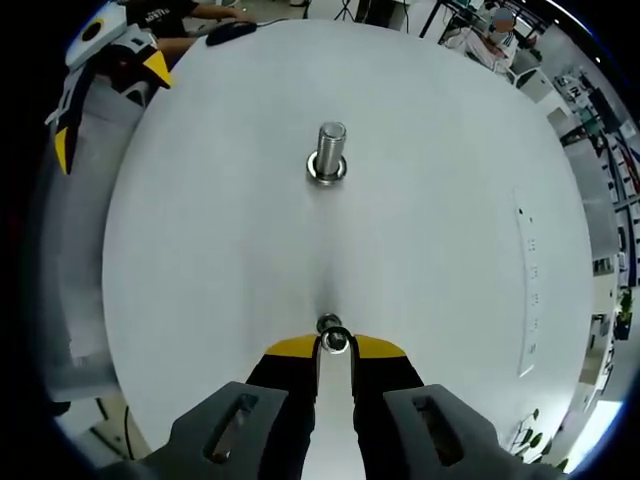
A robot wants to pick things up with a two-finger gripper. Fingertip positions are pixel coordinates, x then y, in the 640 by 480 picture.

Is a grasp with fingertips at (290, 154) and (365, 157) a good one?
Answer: Yes

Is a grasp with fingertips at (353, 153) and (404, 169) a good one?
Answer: No

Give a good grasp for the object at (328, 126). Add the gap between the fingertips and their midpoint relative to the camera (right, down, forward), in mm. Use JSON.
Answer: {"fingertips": [[303, 151], [354, 159]], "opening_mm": 41, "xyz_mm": [1, -70, 156]}

